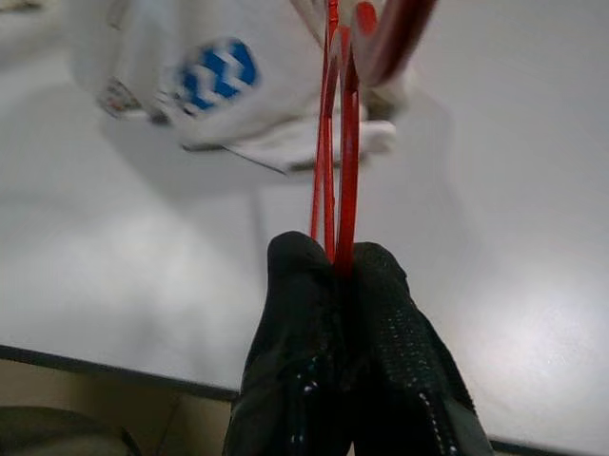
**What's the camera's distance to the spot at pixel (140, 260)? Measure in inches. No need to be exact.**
Roughly 8in

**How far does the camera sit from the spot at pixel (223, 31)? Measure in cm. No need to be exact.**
Roughly 24cm

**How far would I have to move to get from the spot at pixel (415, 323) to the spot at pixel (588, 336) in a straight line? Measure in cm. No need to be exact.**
Roughly 16cm

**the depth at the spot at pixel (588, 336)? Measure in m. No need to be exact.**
Roughly 0.17m

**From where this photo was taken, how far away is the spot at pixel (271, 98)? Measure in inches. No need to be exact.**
Roughly 10in

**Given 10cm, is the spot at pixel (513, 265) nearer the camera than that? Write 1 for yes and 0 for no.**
0

